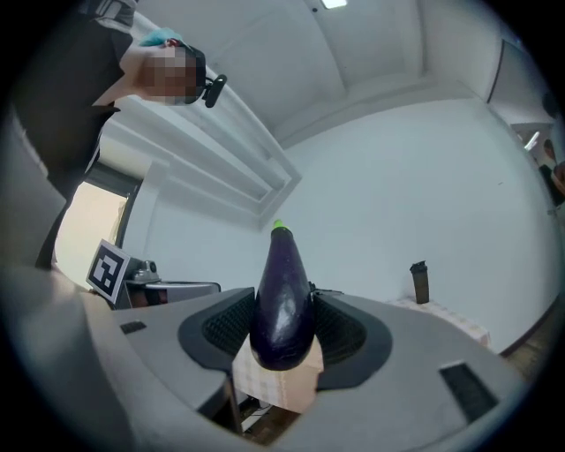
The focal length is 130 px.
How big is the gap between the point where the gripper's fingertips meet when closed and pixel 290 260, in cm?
2.7

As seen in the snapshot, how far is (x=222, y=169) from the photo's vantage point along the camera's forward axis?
1.065m

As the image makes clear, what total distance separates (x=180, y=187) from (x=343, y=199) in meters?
1.219

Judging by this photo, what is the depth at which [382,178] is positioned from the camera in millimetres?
863

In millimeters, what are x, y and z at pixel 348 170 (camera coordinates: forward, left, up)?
(1030, -557, 454)

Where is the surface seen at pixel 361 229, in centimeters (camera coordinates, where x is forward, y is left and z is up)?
(87.1, -55.9, -3.7)

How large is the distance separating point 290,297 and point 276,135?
2286mm

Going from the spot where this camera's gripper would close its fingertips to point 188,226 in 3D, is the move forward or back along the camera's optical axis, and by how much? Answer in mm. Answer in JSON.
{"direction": "forward", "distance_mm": 667}

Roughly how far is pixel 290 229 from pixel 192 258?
2.591 feet

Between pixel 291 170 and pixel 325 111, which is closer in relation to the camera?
pixel 291 170

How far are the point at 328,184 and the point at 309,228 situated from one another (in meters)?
0.413

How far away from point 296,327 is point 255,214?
1.359m

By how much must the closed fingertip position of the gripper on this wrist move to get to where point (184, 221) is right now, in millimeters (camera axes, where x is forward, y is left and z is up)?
(655, 637, 71)

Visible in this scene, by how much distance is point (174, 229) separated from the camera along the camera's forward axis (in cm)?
68.8

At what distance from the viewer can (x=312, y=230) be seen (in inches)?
42.01

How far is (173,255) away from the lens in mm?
642

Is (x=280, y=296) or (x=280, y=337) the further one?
(x=280, y=296)

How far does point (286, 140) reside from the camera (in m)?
1.608

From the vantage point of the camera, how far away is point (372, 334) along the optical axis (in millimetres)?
41

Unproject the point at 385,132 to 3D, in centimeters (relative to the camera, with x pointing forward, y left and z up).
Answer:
(90.8, -94.5, 84.2)

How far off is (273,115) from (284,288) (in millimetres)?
2411

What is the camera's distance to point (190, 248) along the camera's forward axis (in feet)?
2.441

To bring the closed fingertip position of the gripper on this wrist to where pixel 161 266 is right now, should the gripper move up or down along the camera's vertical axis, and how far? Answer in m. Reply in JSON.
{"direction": "down", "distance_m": 0.178}

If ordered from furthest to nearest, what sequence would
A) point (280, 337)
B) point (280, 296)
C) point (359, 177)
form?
point (359, 177)
point (280, 296)
point (280, 337)

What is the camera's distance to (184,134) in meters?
0.708

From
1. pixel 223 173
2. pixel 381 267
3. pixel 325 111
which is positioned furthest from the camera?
pixel 325 111

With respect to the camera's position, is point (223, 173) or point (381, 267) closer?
point (381, 267)
